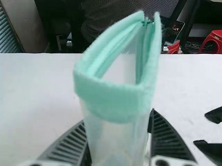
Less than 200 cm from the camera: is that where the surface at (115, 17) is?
yes
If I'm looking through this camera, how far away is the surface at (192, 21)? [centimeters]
Roughly 235.5 cm.
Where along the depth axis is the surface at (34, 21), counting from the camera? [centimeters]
118.8 cm or so.
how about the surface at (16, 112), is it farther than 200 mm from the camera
yes
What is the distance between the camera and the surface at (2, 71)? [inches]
I'd say 15.8 in.
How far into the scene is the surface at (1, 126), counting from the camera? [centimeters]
The depth is 28.1 cm.
